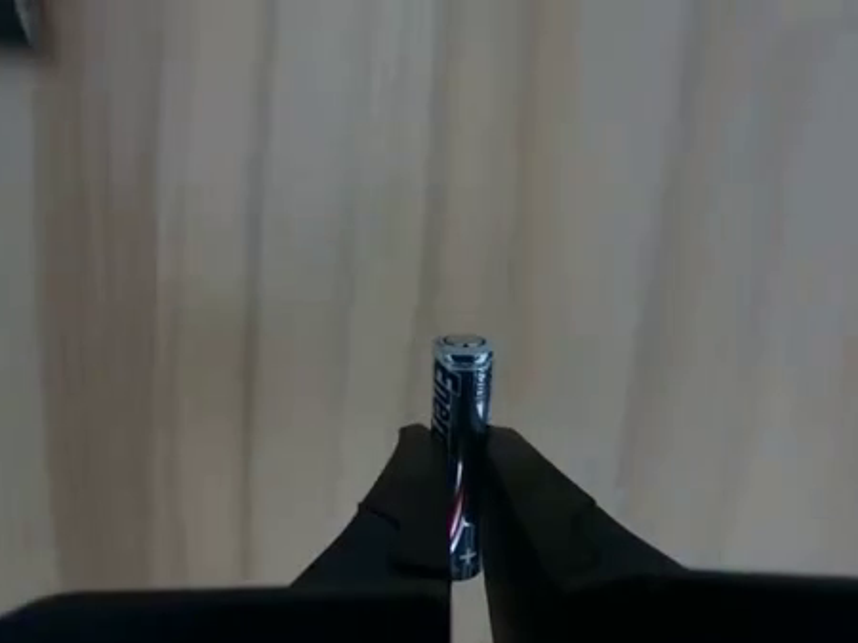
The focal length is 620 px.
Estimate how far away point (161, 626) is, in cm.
3.5
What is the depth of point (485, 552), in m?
0.086
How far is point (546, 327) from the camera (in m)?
0.158
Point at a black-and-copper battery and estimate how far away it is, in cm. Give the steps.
Pixel: (464, 353)
Opposite edges: (457, 579), (463, 335)
Size in the image = √((463 - 457)² + (579 - 335)²) = 244 px
Real size ≈ 3.7 cm
Distance = focal length · real size / size in the image = 620 · 3.7 / 244 = 9.4 cm
